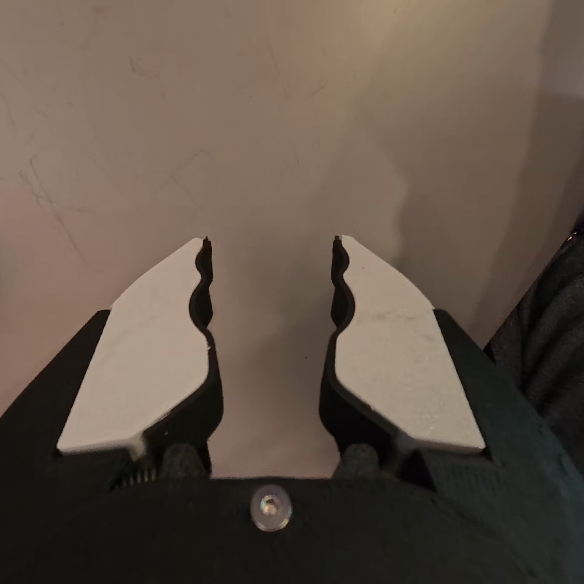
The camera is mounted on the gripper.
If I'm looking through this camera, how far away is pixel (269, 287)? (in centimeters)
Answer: That's 22.5 centimeters.
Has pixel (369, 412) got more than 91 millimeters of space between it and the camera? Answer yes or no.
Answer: no
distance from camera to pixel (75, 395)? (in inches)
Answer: 2.7 inches from the camera.
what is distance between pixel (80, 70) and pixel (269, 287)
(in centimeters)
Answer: About 15.8 centimeters.
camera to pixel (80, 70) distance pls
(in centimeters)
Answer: Roughly 16.3 centimeters from the viewpoint.
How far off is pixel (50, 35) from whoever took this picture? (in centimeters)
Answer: Approximately 15.5 centimeters.
